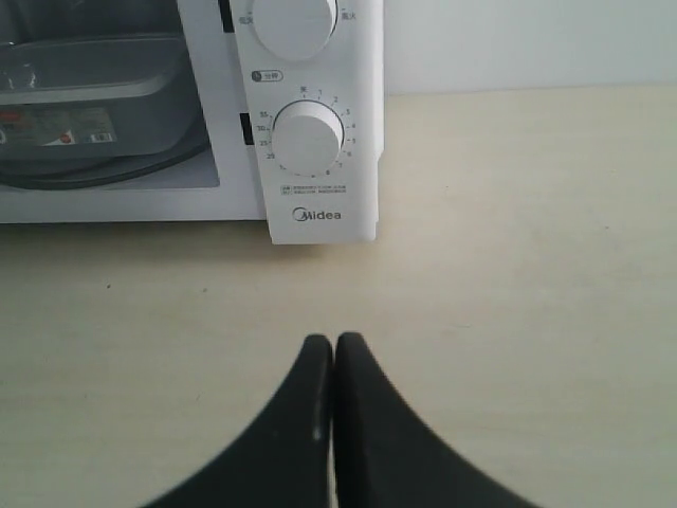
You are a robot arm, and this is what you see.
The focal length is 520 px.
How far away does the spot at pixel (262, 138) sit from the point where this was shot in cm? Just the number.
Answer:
34.0
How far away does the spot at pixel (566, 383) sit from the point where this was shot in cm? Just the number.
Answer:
31.1
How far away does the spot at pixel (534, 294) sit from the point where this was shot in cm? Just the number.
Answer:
37.1
